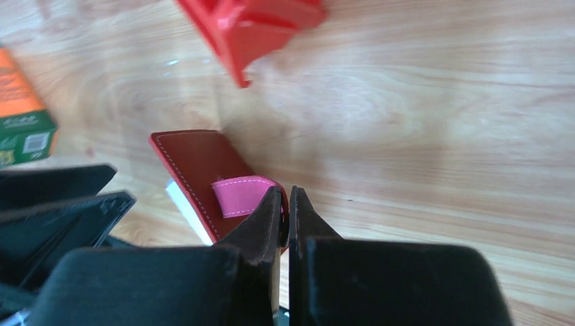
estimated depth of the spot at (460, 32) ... 0.141 m.
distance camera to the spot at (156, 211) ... 0.316 m.
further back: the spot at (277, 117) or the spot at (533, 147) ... The spot at (277, 117).
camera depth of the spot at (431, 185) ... 0.166 m.
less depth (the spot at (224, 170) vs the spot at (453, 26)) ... The spot at (453, 26).
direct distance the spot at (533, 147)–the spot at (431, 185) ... 0.049 m.
